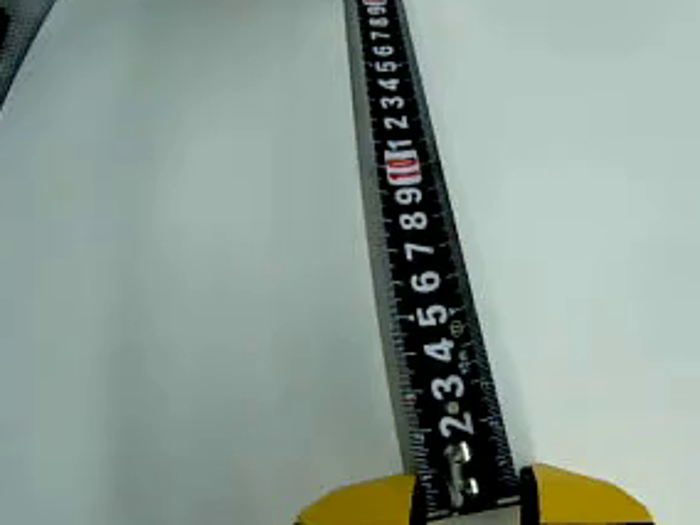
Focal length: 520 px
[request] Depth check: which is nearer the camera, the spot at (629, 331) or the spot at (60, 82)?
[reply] the spot at (629, 331)
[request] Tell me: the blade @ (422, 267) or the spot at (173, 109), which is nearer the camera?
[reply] the blade @ (422, 267)
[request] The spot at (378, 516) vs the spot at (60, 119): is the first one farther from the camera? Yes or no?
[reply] no
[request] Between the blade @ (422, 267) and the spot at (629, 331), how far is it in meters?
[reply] 0.065 m
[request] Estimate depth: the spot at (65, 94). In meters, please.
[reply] 0.250 m
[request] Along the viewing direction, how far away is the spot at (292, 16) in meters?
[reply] 0.232 m
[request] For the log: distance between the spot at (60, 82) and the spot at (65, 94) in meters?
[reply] 0.016 m
